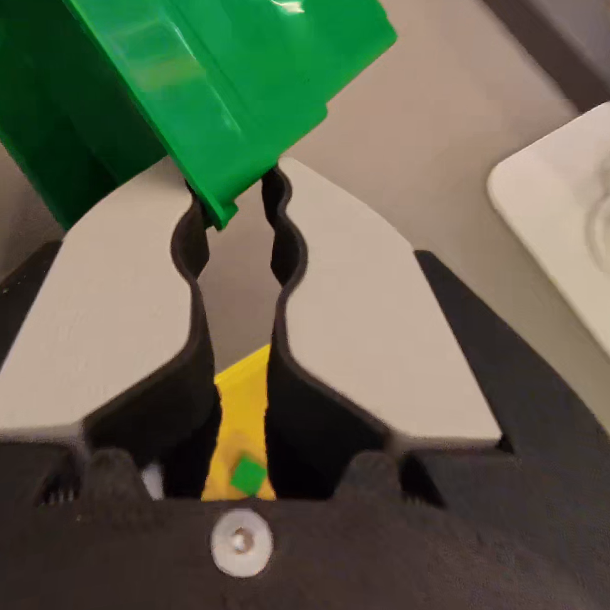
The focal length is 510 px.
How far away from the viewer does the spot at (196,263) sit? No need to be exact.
Roughly 10 cm.
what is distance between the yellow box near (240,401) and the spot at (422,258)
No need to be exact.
Best guess: 32 cm.
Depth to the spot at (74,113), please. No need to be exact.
That's 26 cm.
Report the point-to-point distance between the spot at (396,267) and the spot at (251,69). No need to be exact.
I get 6 cm.
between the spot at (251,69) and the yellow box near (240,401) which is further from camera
The yellow box near (240,401) is more distant.
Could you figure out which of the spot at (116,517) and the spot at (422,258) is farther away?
The spot at (422,258) is deeper.
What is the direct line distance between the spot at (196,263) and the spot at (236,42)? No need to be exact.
It's about 6 cm.
